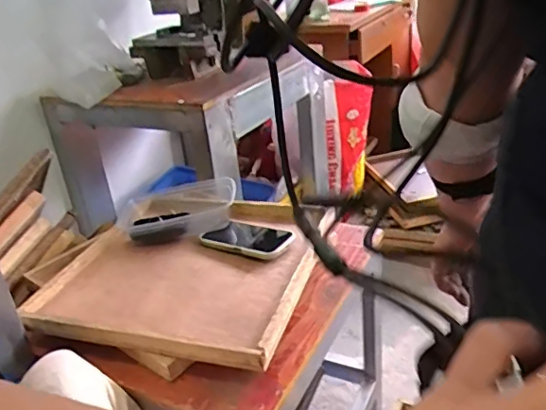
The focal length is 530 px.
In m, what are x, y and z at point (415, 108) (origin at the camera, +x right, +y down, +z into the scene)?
(0.110, -0.075, 0.409)

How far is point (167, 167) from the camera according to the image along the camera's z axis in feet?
5.318

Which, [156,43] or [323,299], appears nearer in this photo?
[323,299]

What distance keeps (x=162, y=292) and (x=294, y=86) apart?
0.741 meters

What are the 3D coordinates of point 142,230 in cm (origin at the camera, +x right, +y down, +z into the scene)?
(-23.2, 4.6, 93.6)

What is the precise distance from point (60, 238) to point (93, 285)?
0.729ft

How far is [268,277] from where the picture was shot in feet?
2.745

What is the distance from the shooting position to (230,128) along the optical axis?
1.134 m

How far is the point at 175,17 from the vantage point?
120.1 cm

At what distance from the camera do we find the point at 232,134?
1.144 m

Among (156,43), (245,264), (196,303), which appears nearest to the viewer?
(196,303)

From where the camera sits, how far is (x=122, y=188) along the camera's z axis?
5.194 feet

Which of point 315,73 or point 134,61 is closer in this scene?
point 134,61

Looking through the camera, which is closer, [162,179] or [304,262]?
[304,262]

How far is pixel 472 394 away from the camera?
0.173 m

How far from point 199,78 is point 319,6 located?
0.789 metres

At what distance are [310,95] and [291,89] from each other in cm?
9.9

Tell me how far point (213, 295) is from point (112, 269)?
18.6cm

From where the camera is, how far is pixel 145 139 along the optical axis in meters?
1.380

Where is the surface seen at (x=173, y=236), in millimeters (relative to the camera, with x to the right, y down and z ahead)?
(-180, 57, 952)

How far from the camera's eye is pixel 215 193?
1058mm

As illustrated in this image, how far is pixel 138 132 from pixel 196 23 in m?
0.304

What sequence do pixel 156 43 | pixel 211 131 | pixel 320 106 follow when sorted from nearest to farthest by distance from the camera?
1. pixel 211 131
2. pixel 156 43
3. pixel 320 106
